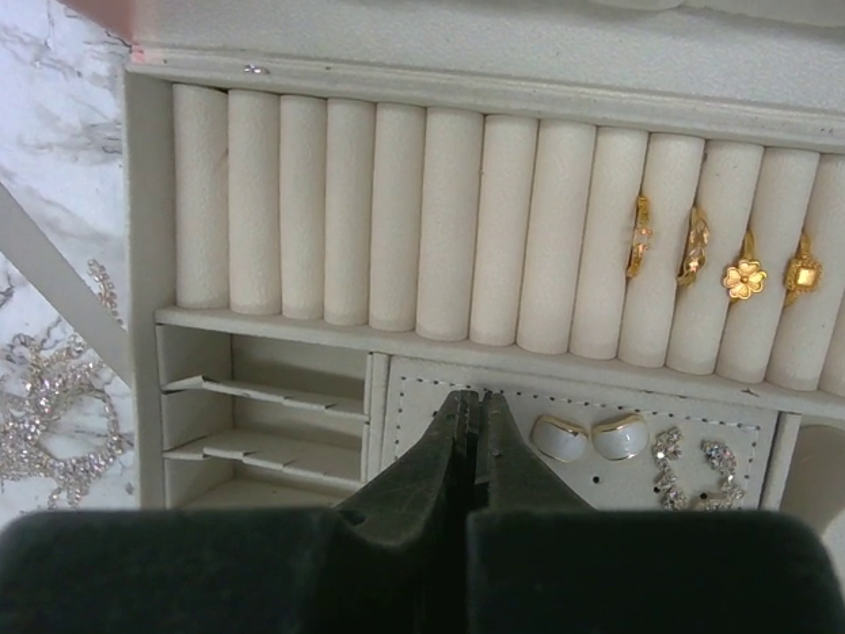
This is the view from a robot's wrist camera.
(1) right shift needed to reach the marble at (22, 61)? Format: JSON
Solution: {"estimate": false}
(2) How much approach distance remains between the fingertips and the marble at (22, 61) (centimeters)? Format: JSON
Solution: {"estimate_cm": 14.3}
